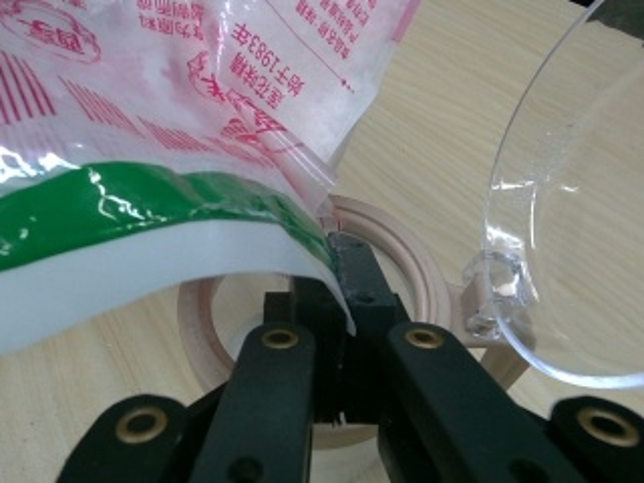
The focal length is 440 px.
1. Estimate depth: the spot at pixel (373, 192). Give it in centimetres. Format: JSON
{"estimate_cm": 28.3}
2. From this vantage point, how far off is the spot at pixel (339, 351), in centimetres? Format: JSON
{"estimate_cm": 8.1}
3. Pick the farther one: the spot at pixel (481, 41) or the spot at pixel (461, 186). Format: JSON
{"estimate": "spot at pixel (481, 41)"}
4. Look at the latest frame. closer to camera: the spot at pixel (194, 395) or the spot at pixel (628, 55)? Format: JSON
{"estimate": "spot at pixel (628, 55)"}
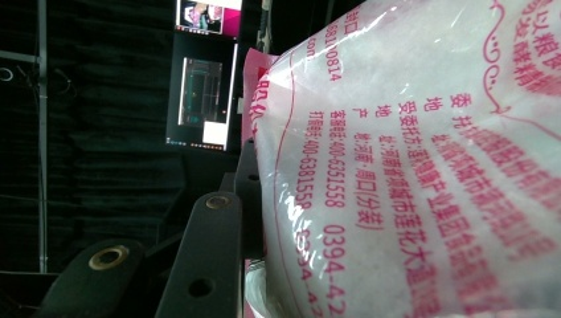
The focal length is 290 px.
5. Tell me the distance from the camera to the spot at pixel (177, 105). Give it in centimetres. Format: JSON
{"estimate_cm": 179.2}
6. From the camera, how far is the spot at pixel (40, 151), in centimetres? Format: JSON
{"estimate_cm": 211.1}
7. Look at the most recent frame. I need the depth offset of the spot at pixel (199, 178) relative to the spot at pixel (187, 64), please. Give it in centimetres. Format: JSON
{"estimate_cm": 29.4}
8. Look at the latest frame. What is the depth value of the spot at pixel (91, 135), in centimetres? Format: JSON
{"estimate_cm": 213.4}
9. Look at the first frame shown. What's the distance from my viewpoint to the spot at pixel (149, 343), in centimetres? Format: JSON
{"estimate_cm": 21.1}
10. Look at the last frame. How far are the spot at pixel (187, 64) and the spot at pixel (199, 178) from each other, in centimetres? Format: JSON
{"estimate_cm": 77.5}
